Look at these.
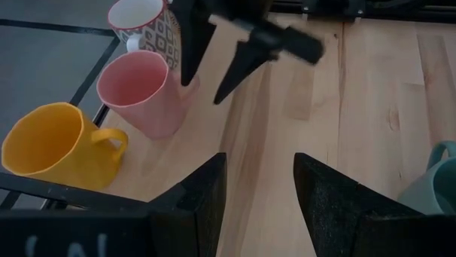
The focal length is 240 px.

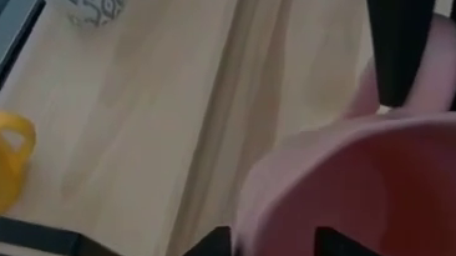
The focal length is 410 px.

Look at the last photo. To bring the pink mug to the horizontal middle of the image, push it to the left.
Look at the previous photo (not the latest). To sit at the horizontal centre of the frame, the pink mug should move right.
